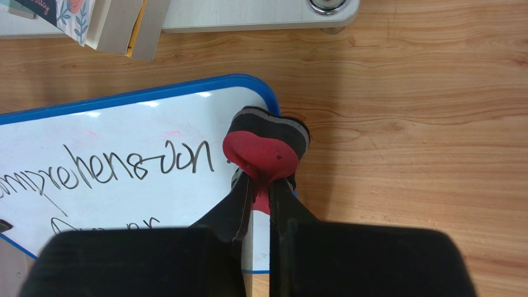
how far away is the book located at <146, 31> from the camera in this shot Approx. 19.8 centimetres
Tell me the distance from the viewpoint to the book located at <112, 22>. Approx. 17.4 centimetres
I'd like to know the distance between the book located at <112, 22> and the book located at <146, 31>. Approx. 2.7 centimetres
